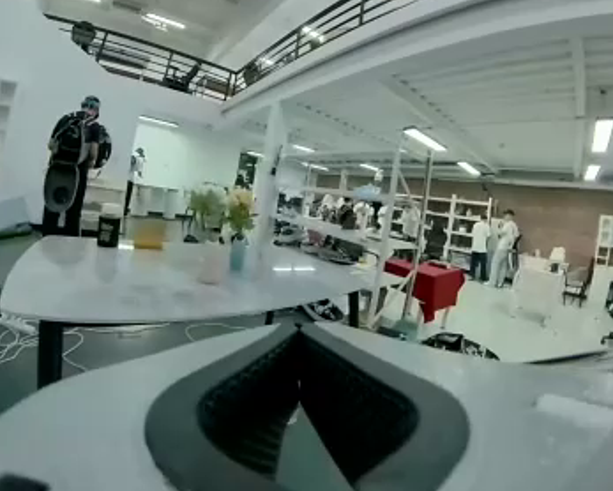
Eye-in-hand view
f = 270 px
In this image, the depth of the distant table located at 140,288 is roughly 0.63 meters.
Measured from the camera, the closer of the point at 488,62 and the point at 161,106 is the point at 488,62.
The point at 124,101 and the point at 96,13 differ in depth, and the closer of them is the point at 124,101.
